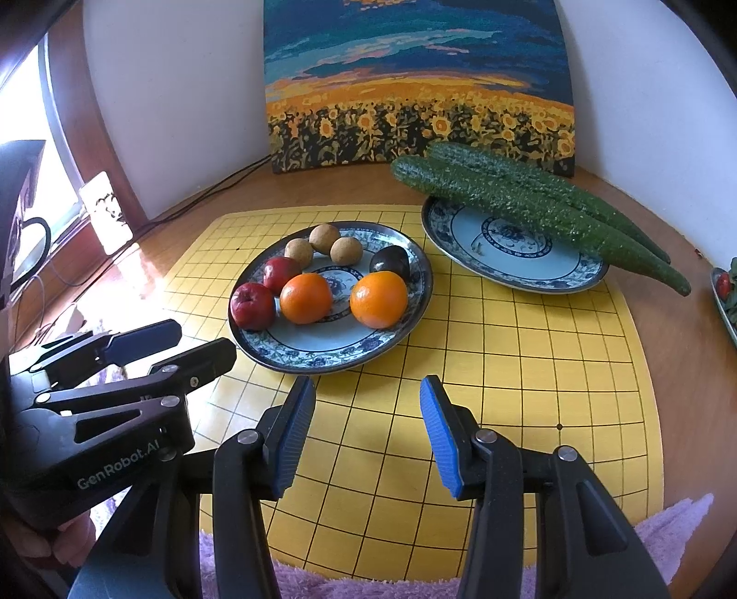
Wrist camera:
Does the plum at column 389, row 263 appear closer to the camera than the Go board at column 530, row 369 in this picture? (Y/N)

N

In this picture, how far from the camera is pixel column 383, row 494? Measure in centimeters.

The depth is 11.6 cm.

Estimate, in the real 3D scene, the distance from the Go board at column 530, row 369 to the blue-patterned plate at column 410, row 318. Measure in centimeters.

Straight line: 8.0 cm.

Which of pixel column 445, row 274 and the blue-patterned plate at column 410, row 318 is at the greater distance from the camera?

It would be pixel column 445, row 274.

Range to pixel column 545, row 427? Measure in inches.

4.8 in or so.

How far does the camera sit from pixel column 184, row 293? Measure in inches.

Pixel column 184, row 293 sits about 9.3 in away.

